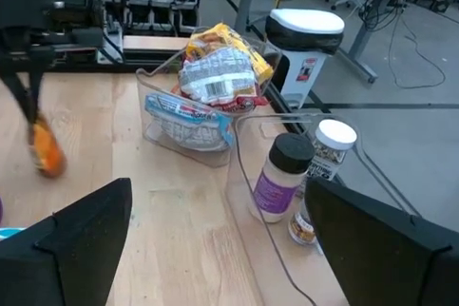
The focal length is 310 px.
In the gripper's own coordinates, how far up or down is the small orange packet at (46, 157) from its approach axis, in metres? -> 0.099 meters down
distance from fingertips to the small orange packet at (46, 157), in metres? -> 0.319 meters
